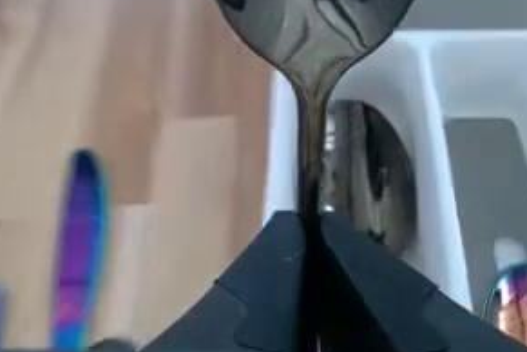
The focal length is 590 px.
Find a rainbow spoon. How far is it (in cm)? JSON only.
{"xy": [80, 245], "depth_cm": 25.1}
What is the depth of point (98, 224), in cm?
25.9
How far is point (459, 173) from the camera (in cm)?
25.5
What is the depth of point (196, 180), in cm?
27.2
